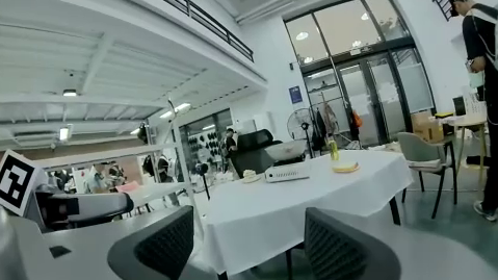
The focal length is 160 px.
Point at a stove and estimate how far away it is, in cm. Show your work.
Position in the image: (287, 172)
Opposite edges: (265, 176), (309, 165)
Size in the image = √((309 − 265)² + (176 − 165)²) = 45 px
Actual size ≈ 27.5 cm
Distance from the camera = focal length × actual size ÷ size in the image = 160 × 27.5 ÷ 45 = 97.8 cm
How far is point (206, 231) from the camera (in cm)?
57.5
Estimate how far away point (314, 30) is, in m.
4.122
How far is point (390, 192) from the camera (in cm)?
64.0
